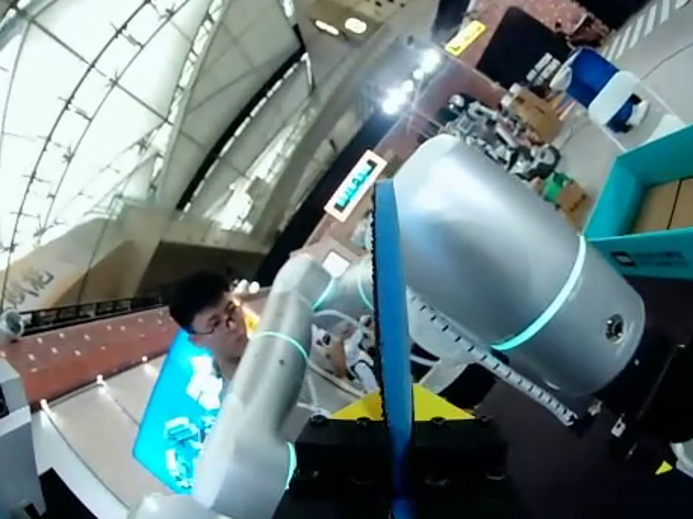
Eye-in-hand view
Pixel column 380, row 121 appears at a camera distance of 6.5 m.
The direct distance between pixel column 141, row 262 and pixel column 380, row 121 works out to 5.5 m.
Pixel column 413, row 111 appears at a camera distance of 6.0 m.
